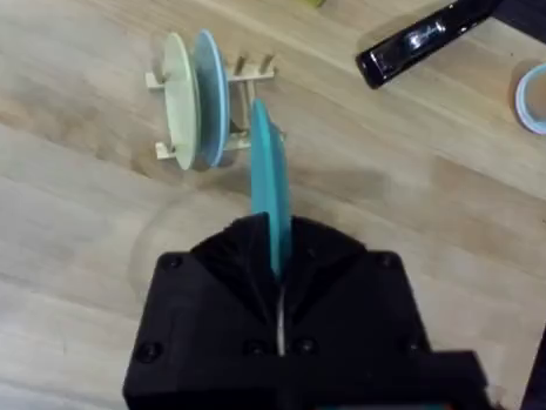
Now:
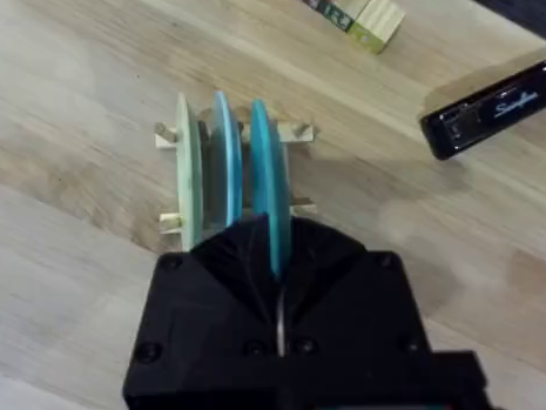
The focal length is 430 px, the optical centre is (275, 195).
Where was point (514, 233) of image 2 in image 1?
[434, 143]
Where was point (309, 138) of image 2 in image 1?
[270, 75]
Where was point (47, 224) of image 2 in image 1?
[58, 160]
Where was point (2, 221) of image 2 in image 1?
[18, 160]
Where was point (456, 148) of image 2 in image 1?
[384, 79]
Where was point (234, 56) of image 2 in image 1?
[203, 13]
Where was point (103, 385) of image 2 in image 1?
[119, 291]
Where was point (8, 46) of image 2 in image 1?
[9, 10]
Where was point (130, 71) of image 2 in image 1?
[118, 28]
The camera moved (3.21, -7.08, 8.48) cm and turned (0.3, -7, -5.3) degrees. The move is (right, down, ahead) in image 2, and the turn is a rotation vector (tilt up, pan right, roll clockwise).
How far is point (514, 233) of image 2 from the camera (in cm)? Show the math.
Match in image 1: (434, 143)
Lens distortion: small
Corrected for the turn = (434, 143) rotated by (-0.3, 7, 5.3) degrees = (501, 161)
Disparity in y = 161 - 233 = -72 px
Pixels from centre = 161 - 195 = -34 px
Depth = (focal length × move down - pixels from centre × move ahead) / disparity = (430 × (-7.08) - (-34) × 8.48) / (-72) = (-3044.4 - (-288.32)) / (-72) = -2756.08 / (-72) = 38.3 cm
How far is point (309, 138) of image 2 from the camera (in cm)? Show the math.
Match in image 1: (270, 75)
Lens distortion: small
Corrected for the turn = (270, 75) rotated by (-0.3, 7, 5.3) degrees = (334, 79)
Disparity in y = 79 - 138 = -59 px
Pixels from centre = 79 - 195 = -116 px
Depth = (focal length × move down - pixels from centre × move ahead) / disparity = (430 × (-7.08) - (-116) × 8.48) / (-59) = (-3044.4 - (-983.68)) / (-59) = -2060.72 / (-59) = 34.9 cm
